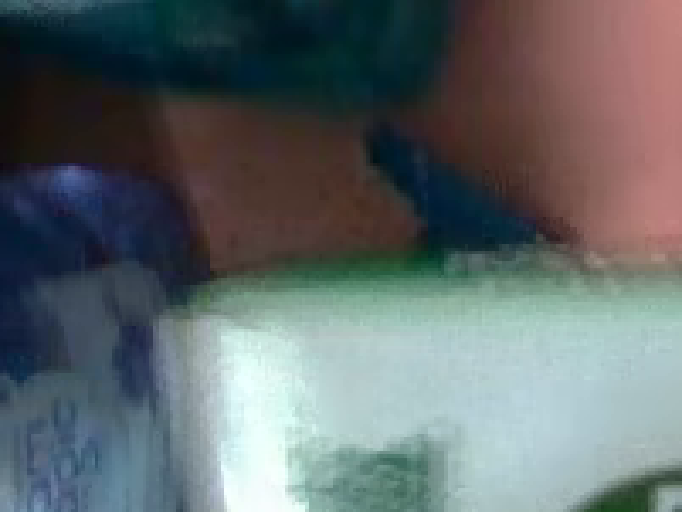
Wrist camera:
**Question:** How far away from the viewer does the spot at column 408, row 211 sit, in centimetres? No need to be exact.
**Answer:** 18 centimetres

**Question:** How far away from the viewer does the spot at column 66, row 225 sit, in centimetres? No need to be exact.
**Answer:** 16 centimetres

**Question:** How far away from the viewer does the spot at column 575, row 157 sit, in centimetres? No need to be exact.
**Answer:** 17 centimetres

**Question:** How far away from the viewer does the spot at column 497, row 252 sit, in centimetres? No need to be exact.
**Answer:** 17 centimetres

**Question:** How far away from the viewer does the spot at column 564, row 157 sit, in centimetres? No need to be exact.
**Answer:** 17 centimetres

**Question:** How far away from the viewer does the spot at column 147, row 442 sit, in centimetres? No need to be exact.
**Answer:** 17 centimetres

